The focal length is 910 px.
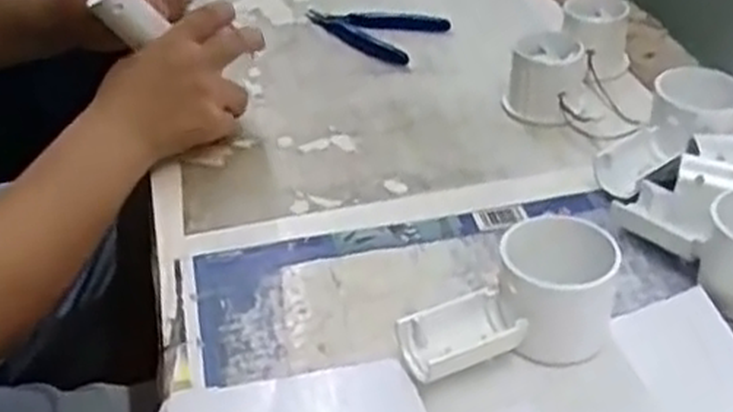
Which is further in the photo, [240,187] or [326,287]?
[240,187]

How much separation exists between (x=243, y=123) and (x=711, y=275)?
1.054ft

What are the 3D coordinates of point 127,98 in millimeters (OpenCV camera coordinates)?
(-149, -67, 570)

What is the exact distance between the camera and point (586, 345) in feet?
1.527

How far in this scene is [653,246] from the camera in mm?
546

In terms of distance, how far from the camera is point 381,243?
1.798ft

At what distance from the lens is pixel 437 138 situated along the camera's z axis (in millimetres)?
627

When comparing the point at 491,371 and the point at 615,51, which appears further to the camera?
the point at 615,51

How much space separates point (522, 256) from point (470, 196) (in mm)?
122

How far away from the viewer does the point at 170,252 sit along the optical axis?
53.4 cm

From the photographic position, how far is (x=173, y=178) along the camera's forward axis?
59.2cm

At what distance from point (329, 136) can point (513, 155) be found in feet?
0.423

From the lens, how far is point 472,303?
46.8 centimetres

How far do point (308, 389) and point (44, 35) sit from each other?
1.285ft

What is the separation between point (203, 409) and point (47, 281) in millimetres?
131

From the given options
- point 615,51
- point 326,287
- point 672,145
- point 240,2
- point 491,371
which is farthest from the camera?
point 240,2

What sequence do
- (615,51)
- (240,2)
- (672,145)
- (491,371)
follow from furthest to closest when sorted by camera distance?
(240,2)
(615,51)
(672,145)
(491,371)

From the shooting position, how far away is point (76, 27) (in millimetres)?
675

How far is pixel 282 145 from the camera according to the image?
63.1cm

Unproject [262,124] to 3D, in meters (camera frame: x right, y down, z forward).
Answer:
(-0.073, -0.057, 0.640)

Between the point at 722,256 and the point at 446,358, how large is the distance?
0.165m

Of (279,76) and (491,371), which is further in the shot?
(279,76)

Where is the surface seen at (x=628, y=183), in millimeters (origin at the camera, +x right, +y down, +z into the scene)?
(167, -14, 574)
